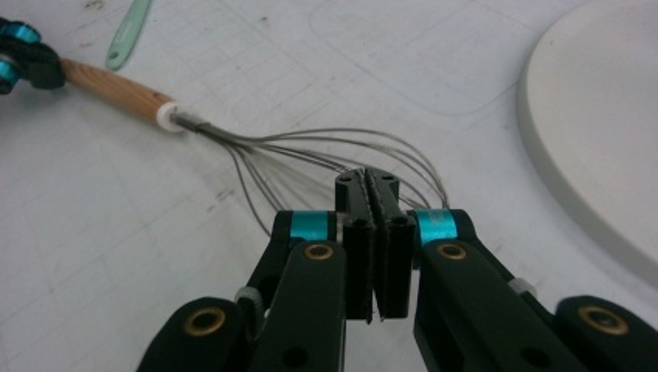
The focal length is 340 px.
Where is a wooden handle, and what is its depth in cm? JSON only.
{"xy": [134, 96], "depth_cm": 18.8}
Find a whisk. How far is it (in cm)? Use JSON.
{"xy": [259, 154], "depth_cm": 18.2}
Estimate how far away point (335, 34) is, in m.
0.227
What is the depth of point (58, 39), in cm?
25.8
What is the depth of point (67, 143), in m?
0.200
